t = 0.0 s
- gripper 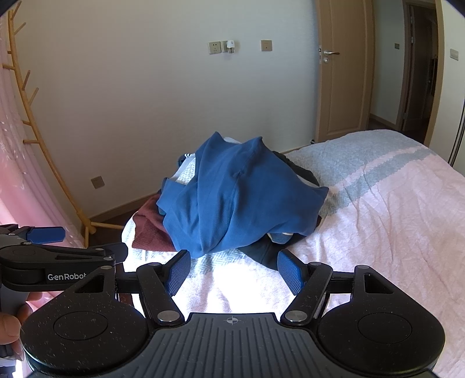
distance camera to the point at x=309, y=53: 1.5 metres.
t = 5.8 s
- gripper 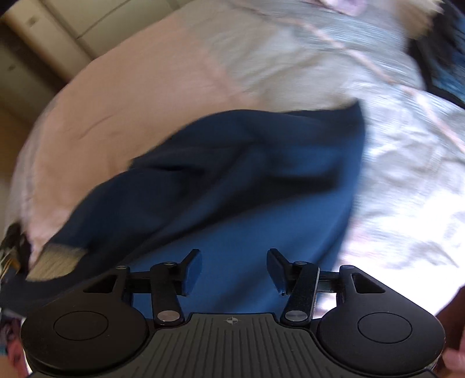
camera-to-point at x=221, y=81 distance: 0.4 metres.
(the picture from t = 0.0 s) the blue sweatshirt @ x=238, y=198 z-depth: 0.5 metres.
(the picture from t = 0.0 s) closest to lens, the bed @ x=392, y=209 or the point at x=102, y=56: The bed @ x=392, y=209.
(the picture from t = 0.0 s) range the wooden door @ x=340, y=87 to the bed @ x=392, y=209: 1.6 metres.
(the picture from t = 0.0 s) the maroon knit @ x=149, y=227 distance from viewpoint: 0.6 metres.
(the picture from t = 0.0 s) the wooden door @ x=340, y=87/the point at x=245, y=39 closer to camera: The point at x=245, y=39.
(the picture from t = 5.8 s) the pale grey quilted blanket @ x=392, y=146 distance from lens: 0.3 metres.
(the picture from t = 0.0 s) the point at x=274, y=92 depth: 1.6 metres.
